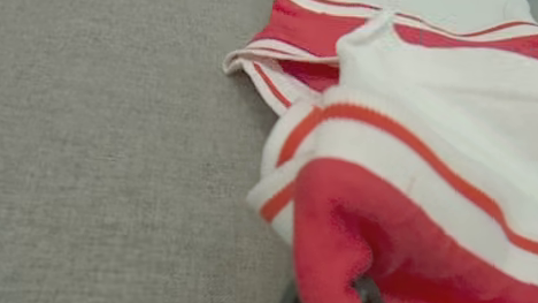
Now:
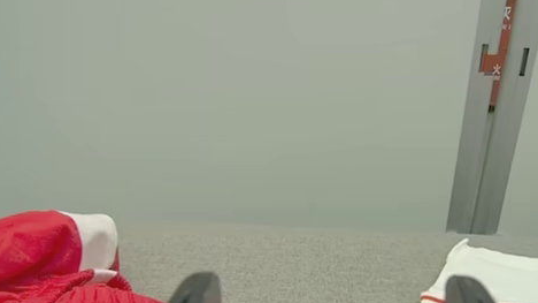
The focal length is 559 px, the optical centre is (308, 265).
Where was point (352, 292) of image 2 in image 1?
out of view
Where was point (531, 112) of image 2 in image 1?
out of view
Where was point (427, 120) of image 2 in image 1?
out of view
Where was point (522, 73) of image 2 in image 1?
out of view
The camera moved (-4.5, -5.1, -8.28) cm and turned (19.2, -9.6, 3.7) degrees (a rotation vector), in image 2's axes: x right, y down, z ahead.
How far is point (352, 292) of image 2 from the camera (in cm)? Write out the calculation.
Same point in image 1: out of view, so can't triangulate
Depth by eye ≈ 39.4 cm
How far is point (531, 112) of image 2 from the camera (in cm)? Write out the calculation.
Same point in image 1: out of view, so can't triangulate
Depth by eye ≈ 74.0 cm
